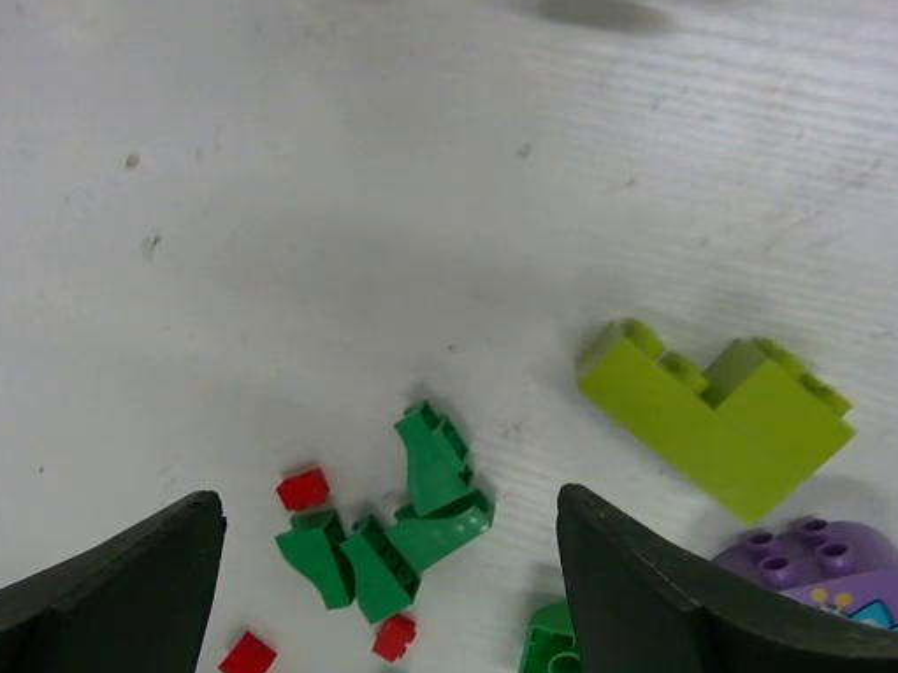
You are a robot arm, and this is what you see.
- side offset the tiny red brick @ x=252, y=658: left: 58 millimeters
- side offset the lime stepped brick @ x=747, y=426: right: 96 millimeters
- side offset the thin green lego @ x=310, y=547: left: 30 millimeters
- side offset the green brick @ x=387, y=584: left: 3 millimeters
- depth of the tiny red brick @ x=252, y=658: 272 millimeters
